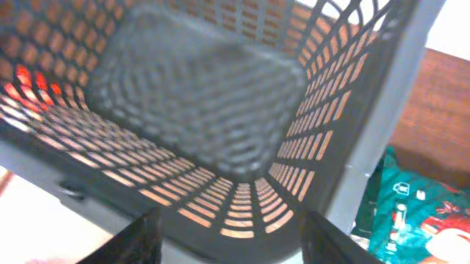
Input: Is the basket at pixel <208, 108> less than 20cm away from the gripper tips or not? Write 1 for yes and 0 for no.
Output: 0
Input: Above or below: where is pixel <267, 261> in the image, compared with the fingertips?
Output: below
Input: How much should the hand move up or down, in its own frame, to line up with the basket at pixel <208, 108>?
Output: 6.5cm down
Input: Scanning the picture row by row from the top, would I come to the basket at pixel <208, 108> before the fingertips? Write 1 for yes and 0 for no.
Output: 1
